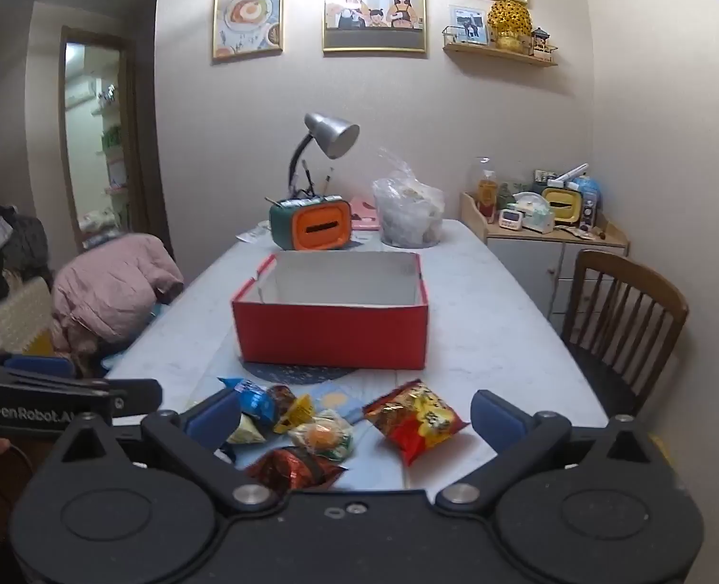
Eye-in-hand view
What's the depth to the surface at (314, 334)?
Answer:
48.8 cm
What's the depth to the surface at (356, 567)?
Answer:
3.9 cm
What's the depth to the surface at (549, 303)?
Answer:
113.5 cm
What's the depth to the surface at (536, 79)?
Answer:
110.4 cm
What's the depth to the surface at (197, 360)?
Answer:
52.9 cm
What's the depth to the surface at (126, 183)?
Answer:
256.3 cm
